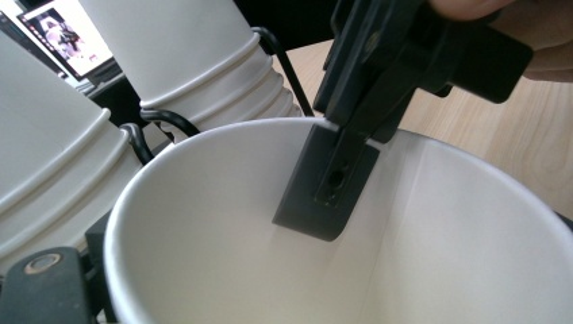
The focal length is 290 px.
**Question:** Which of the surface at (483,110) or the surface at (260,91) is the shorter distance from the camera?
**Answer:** the surface at (260,91)

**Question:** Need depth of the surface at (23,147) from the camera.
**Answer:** around 113 millimetres

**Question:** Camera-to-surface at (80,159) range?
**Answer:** around 127 millimetres

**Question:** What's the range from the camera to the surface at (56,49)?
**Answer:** around 1503 millimetres

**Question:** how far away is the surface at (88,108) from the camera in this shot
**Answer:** around 141 millimetres

